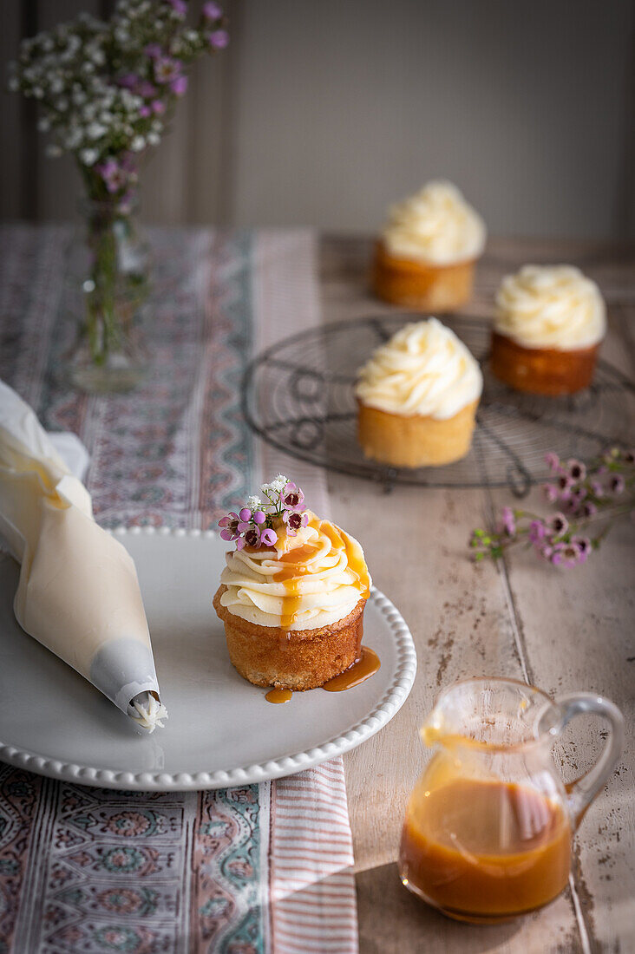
[INFO] the cut flower sprig on table at pixel (571, 512) width across: 5.7 cm
[INFO] the glass flower vase width across: 4.8 cm
[INFO] camera depth of the vanilla buttercream swirl at pixel (297, 579): 64.6 cm
[INFO] the glass flower vase real-world length: 11.4 cm
[INFO] distance from camera to the glass pitcher: 58.2 cm
